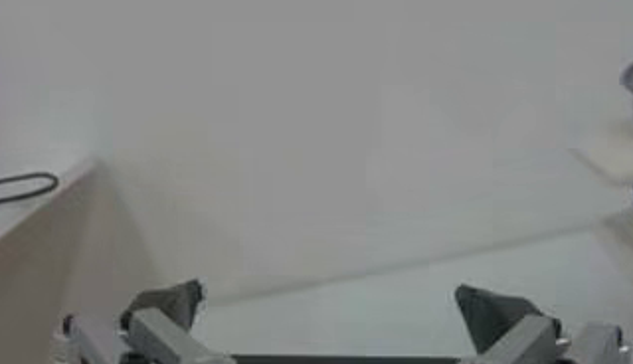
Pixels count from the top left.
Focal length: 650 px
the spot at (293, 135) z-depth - 679 mm
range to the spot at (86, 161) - 690 mm
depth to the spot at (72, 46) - 668 mm
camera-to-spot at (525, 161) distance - 675 mm
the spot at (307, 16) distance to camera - 652 mm
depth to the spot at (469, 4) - 644 mm
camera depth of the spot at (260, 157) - 685 mm
